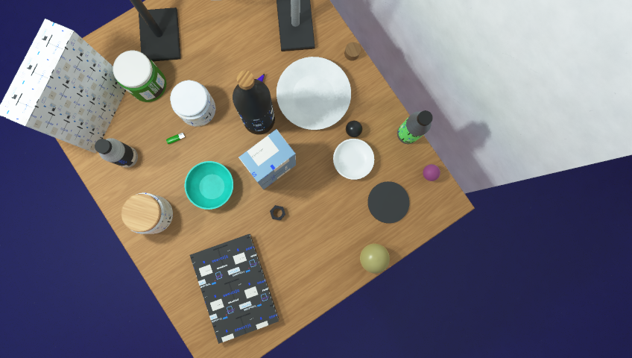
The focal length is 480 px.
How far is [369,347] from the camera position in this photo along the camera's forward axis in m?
1.966

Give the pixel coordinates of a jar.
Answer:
[192,103]

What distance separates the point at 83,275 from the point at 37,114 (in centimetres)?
130.4

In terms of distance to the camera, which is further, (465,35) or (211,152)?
(211,152)

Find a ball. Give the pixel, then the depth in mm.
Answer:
(354,128), 1104 mm

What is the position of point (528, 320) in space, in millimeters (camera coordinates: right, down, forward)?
(895, 594, 2004)

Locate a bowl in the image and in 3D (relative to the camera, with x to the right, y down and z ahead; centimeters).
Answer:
[209,185], at (-25.0, 1.5, 111.2)

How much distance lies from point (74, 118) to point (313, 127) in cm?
50.8

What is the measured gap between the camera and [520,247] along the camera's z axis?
2037 millimetres

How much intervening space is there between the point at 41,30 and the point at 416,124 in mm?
735

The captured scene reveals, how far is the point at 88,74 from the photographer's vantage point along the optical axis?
949 millimetres

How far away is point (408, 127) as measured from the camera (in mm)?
1039

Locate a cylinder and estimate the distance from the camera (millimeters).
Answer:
(352, 51), 1137 millimeters

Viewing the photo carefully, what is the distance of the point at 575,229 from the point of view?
2.055 meters

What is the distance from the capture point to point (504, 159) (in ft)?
3.832

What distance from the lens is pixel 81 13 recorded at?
2.077 metres

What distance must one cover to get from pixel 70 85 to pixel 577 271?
79.92 inches

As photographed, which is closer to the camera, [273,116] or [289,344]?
[273,116]

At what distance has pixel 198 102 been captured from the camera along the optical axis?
103.8 cm

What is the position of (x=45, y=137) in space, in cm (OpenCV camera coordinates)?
(-114.1, -17.5, 201.1)

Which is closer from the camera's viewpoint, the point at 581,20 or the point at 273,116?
the point at 581,20
